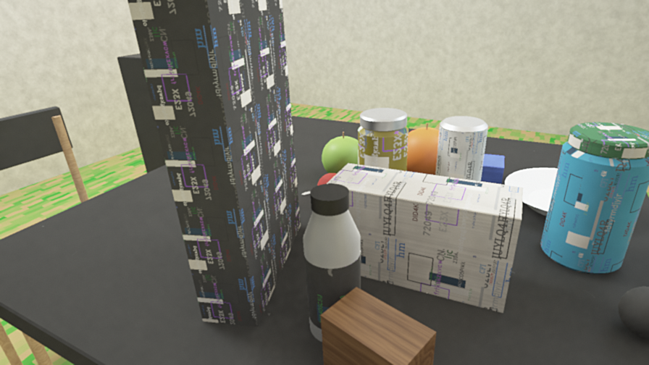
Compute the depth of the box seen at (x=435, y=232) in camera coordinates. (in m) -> 0.358 m
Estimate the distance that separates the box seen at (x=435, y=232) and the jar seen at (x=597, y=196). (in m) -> 0.158 m
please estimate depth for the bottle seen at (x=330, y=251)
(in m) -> 0.298 m
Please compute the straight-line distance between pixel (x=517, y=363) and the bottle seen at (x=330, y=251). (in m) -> 0.176 m
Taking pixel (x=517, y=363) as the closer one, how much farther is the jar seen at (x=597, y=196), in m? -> 0.055 m
